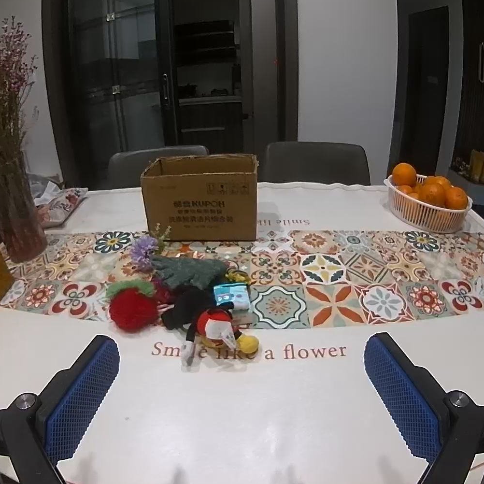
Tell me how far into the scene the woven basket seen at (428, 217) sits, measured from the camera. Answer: approx. 63.1 centimetres
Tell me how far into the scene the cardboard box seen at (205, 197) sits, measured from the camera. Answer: approx. 57.7 centimetres
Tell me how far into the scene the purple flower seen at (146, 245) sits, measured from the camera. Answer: approx. 53.5 centimetres
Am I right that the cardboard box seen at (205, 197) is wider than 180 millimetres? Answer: yes
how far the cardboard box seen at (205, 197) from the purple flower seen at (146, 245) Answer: approx. 14.8 centimetres
